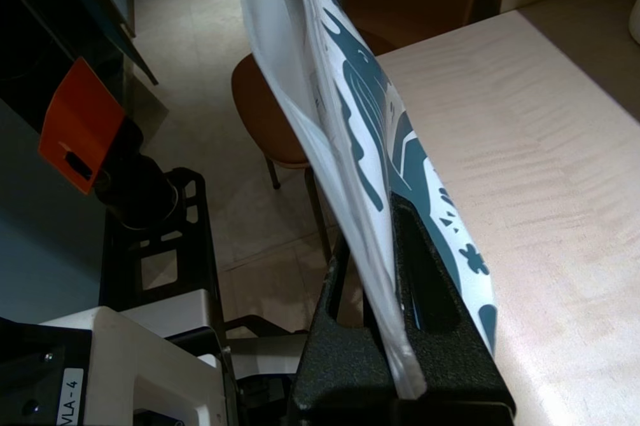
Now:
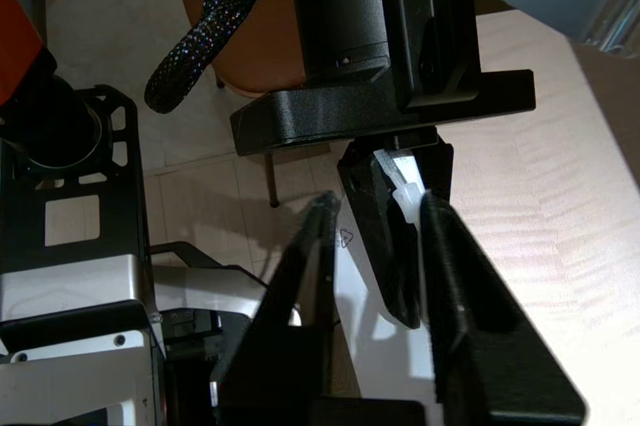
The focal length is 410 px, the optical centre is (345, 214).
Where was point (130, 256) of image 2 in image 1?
[202, 291]
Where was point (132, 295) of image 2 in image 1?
[205, 323]
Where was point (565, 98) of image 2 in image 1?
[543, 65]
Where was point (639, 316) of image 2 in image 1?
out of view
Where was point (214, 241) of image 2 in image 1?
[282, 324]
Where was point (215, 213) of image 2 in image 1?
[281, 297]
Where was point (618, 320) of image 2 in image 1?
[639, 218]
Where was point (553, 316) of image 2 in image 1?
[571, 224]
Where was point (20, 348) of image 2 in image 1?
hidden
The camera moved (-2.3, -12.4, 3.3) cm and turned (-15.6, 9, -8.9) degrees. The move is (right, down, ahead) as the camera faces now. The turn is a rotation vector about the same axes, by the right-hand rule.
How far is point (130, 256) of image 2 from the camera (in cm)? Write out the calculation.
Match in image 1: (202, 291)
Lens distortion: small
Corrected for the turn = (202, 291) rotated by (15.6, -9, 8.9) degrees = (124, 150)
Disparity in y = 150 - 256 = -106 px
Pixels from centre = 150 - 214 = -64 px
Depth = (focal length × move down - pixels from centre × move ahead) / disparity = (410 × (-12.4) - (-64) × 3.3) / (-106) = (-5084 - (-211.2)) / (-106) = -4872.8 / (-106) = 46.0 cm
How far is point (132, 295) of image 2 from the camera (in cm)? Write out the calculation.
Match in image 1: (205, 323)
Lens distortion: small
Corrected for the turn = (205, 323) rotated by (15.6, -9, 8.9) degrees = (126, 184)
Disparity in y = 184 - 295 = -111 px
Pixels from centre = 184 - 214 = -30 px
Depth = (focal length × move down - pixels from centre × move ahead) / disparity = (410 × (-12.4) - (-30) × 3.3) / (-111) = (-5084 - (-99)) / (-111) = -4985 / (-111) = 44.9 cm
